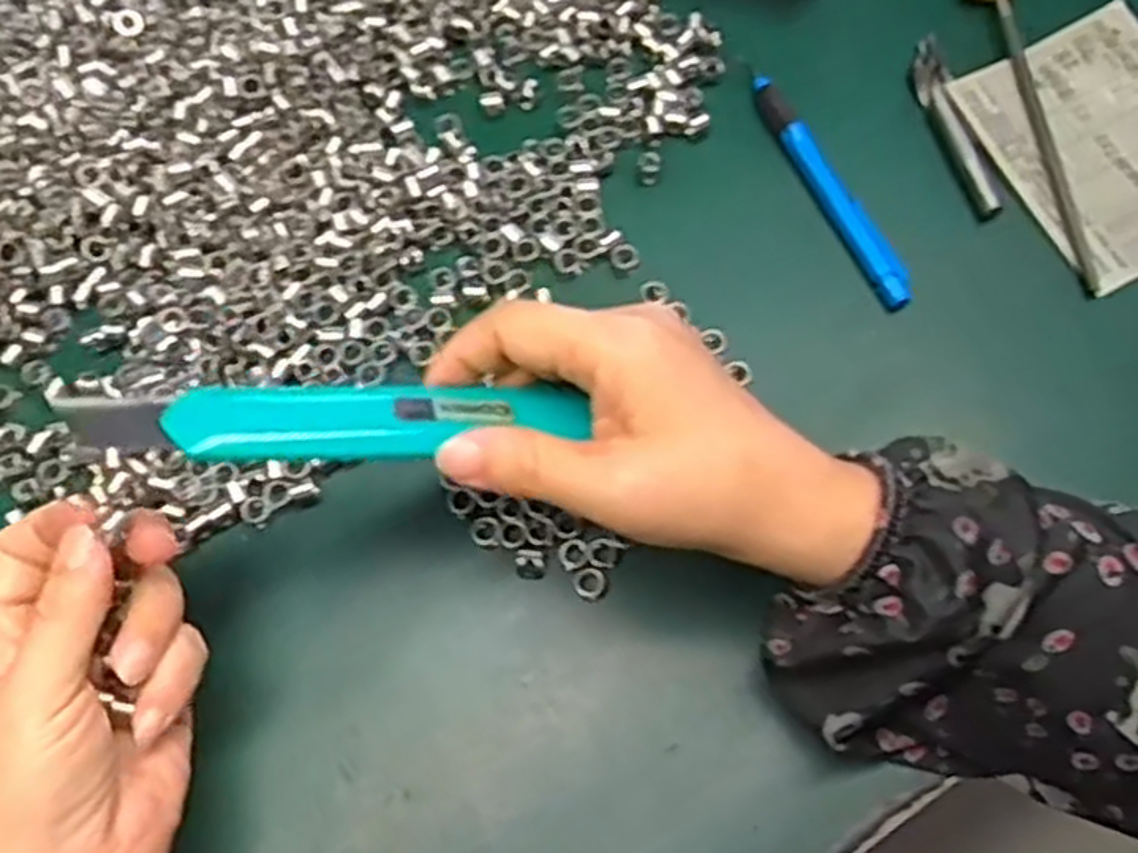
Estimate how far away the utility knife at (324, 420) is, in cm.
29.4
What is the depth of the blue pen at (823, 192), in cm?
41.9
